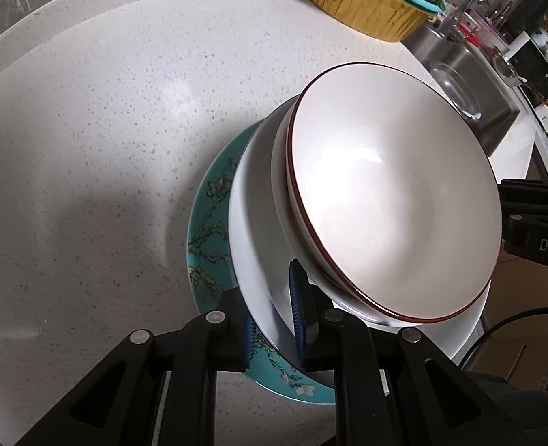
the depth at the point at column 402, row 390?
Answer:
2.1 inches.
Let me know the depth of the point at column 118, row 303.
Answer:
6.1 inches.
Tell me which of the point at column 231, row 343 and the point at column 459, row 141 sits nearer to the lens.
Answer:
The point at column 231, row 343.
